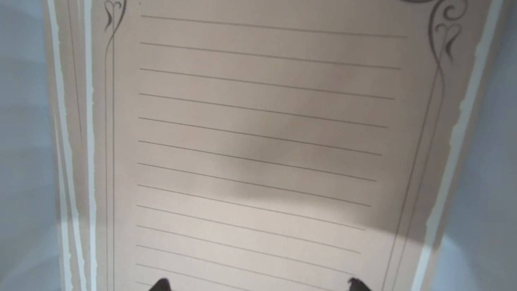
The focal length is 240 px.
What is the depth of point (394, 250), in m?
0.117
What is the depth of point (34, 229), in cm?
14.2
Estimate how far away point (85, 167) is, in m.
0.144
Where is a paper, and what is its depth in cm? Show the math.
Position in the image: (273, 84)
Opposite edges: (73, 150), (460, 151)
Size in pixels = sqrt((460 - 73)^2 + (151 - 150)^2) = 387 px
True size: about 20.1 cm
Depth = focal length * true size / size in pixels = 240 * 20.1 / 387 = 12.5 cm
